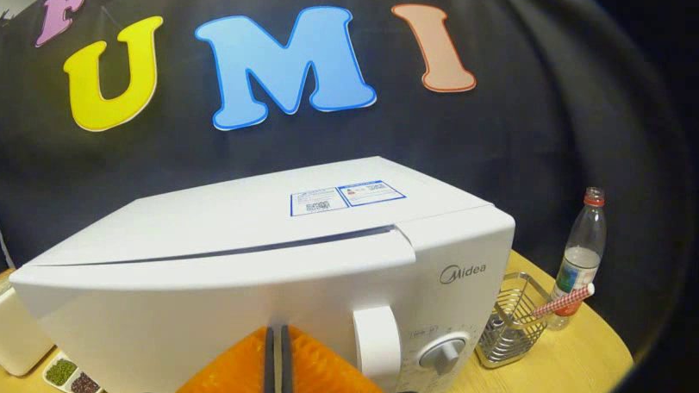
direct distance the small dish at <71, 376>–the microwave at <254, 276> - 44.7 cm
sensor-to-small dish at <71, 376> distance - 16.9 cm
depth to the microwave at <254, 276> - 11.4 cm
